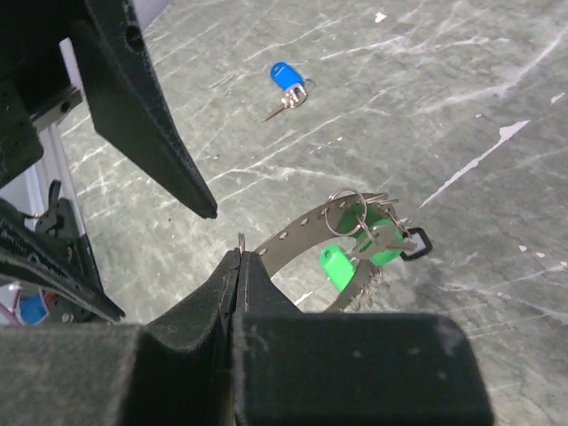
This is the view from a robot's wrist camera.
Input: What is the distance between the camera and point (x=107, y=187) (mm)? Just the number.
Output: 509
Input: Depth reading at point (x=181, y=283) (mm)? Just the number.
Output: 400
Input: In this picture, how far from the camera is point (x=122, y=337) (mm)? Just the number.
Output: 32
